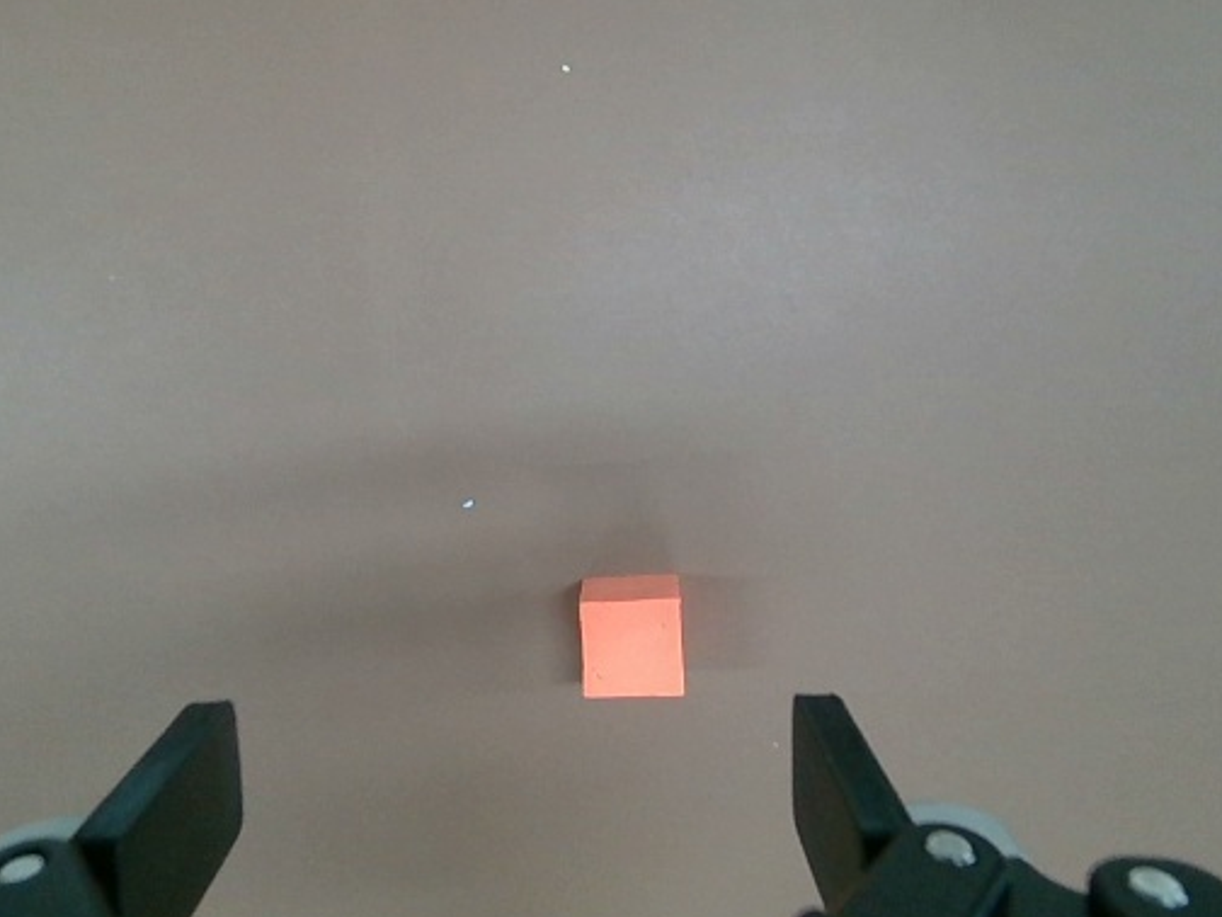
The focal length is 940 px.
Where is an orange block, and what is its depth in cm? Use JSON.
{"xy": [629, 612], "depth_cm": 56.9}
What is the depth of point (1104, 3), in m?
0.59
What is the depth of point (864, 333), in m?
0.61
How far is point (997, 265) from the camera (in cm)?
60.3
